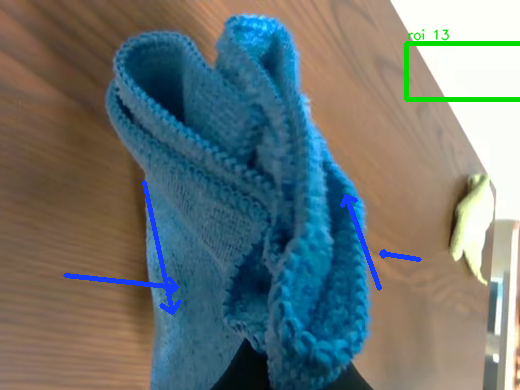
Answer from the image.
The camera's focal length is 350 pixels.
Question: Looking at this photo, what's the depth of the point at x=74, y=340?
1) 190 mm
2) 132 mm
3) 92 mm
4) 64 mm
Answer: 1

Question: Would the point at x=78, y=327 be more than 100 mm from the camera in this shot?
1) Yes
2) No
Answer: 1

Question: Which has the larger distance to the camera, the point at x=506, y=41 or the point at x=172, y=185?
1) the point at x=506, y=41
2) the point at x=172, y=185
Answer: 1

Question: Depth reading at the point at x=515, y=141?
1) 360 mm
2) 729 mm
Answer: 2

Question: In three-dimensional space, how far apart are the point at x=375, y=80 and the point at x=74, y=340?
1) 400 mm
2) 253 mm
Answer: 1

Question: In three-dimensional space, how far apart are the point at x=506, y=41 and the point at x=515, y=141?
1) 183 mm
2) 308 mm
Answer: 2

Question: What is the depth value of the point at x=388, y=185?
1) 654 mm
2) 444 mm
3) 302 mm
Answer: 2

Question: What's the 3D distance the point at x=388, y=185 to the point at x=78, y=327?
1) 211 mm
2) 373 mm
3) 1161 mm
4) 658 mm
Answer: 2

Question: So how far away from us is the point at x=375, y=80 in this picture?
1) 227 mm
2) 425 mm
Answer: 2

